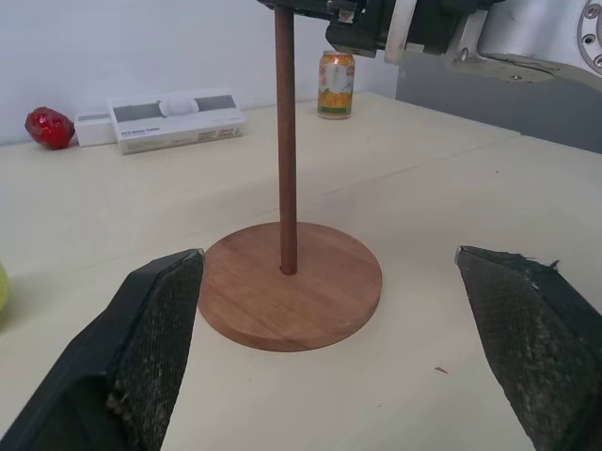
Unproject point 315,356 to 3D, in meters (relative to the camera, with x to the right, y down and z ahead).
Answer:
(0.009, 0.078, 0.219)

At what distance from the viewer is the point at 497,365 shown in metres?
0.082

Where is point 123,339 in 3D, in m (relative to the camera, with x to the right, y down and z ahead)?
(-0.029, 0.019, 0.060)

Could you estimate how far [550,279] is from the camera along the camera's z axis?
7.0 centimetres

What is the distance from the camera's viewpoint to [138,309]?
0.216 feet

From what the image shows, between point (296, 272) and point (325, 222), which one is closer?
point (296, 272)

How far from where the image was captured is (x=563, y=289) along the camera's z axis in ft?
0.222

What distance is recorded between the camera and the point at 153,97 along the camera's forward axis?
1.817ft

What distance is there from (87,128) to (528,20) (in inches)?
21.83

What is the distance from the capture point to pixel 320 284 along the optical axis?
26.1 centimetres

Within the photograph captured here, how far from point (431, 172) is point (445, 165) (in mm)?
37

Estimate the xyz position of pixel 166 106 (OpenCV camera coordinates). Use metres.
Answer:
(-0.196, -0.175, 0.550)

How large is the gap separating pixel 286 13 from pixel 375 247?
0.199 m

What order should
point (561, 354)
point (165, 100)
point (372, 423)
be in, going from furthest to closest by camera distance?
1. point (165, 100)
2. point (372, 423)
3. point (561, 354)

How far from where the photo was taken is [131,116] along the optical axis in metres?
0.522

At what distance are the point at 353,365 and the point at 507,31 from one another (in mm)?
189

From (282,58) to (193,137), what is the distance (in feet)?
1.284

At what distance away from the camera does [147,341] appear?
0.215 ft

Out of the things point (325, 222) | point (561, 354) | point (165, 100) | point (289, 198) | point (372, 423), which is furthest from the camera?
point (165, 100)

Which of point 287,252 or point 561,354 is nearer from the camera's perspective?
point 561,354

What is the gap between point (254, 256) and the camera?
28.8 centimetres

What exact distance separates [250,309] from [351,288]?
0.231ft

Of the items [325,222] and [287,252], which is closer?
[287,252]
